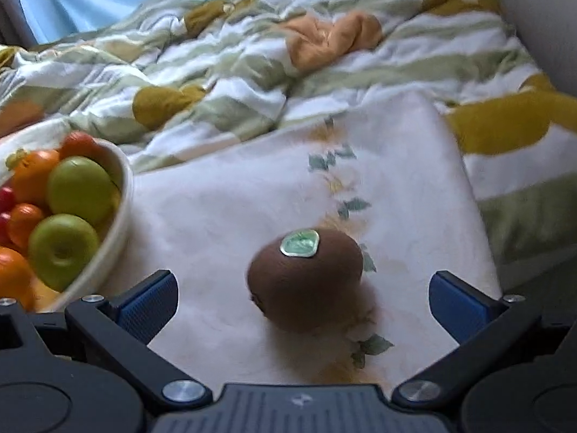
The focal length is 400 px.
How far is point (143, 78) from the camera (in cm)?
79.3
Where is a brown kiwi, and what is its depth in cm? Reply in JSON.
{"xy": [301, 294], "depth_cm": 19.1}
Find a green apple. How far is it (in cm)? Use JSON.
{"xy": [62, 245], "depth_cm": 22.4}
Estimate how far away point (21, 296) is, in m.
0.222
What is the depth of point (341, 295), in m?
0.196
